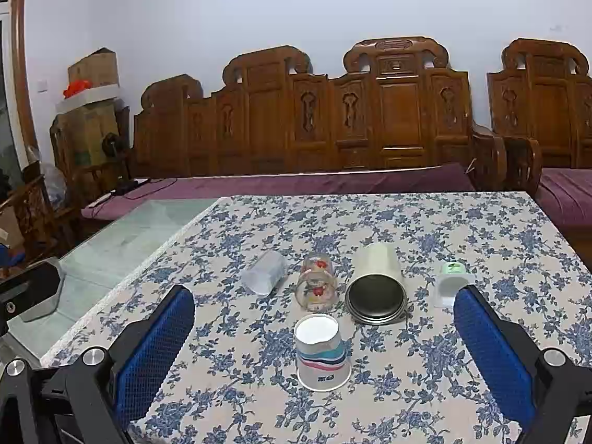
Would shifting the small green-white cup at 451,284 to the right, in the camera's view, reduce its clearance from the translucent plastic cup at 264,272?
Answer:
no
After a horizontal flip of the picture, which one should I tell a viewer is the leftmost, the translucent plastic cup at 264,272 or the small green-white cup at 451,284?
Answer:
the small green-white cup
